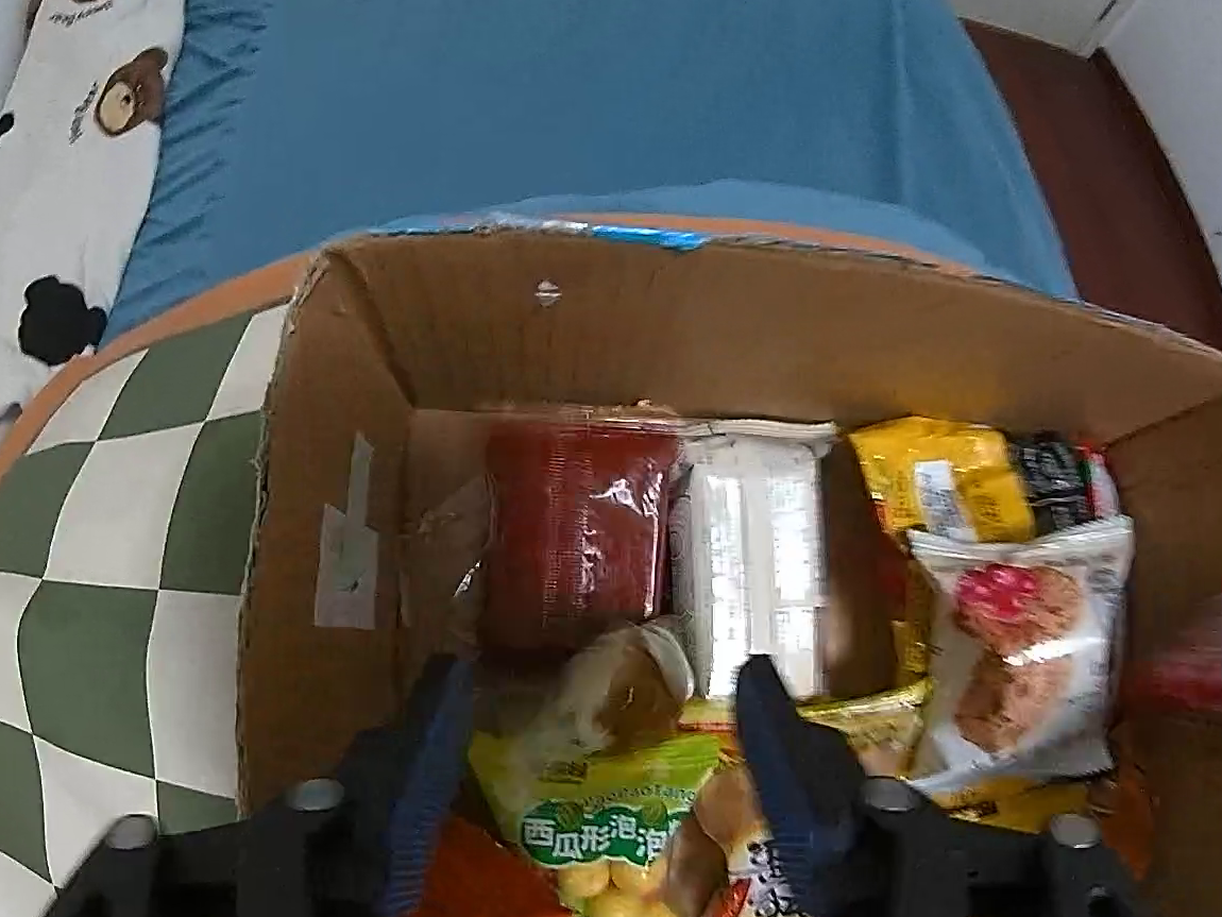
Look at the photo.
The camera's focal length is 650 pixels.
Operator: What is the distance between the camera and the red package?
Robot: 8 inches
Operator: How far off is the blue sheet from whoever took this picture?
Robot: 25 inches
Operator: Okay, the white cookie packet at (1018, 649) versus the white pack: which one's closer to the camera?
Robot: The white cookie packet
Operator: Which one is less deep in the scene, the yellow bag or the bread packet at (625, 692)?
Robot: The bread packet
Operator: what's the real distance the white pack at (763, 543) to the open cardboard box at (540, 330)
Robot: 4 inches
